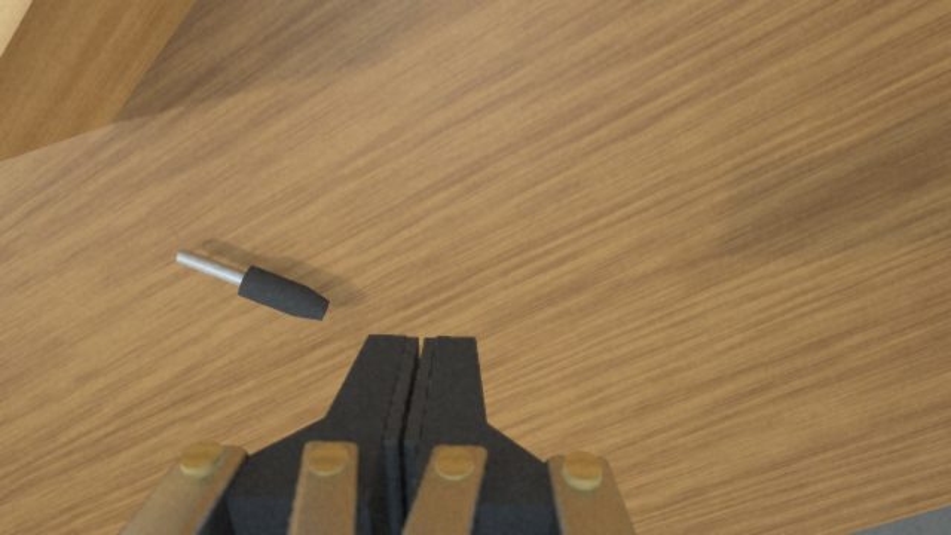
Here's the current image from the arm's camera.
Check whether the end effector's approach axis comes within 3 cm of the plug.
no
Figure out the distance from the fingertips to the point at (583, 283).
~6.3 cm
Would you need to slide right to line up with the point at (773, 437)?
yes
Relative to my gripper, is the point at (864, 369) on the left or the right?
right
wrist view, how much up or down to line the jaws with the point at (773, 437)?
down 5.7 cm
